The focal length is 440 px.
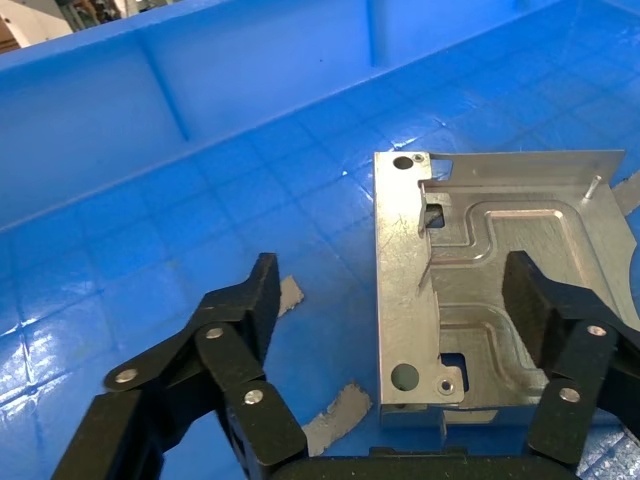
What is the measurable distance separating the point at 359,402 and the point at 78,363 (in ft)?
0.574

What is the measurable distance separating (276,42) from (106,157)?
6.74 inches

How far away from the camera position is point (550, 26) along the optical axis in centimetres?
47.9

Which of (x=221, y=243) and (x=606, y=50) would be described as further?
(x=606, y=50)

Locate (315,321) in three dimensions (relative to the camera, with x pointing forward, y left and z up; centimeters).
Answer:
(27.3, 0.2, -5.1)

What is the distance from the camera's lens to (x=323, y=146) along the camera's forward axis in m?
0.386

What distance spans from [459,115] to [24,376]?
38.3cm

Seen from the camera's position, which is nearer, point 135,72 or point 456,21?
point 135,72

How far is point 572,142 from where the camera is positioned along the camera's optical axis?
34.9cm

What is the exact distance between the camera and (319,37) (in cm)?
39.2

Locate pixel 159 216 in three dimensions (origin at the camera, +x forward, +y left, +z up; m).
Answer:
(0.356, 0.125, 0.018)

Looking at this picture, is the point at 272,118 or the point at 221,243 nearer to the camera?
the point at 221,243

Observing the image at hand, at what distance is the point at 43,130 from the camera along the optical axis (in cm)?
34.1

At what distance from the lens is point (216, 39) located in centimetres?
35.3

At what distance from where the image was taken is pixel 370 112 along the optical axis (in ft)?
1.350

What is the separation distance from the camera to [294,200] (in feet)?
1.139

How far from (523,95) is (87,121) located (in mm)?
378

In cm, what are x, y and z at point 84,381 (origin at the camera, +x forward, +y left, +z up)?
(27.0, 13.9, -8.4)

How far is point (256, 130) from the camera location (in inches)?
16.34

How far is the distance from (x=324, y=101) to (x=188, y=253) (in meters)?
0.206

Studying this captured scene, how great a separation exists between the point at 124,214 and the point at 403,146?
0.777 ft
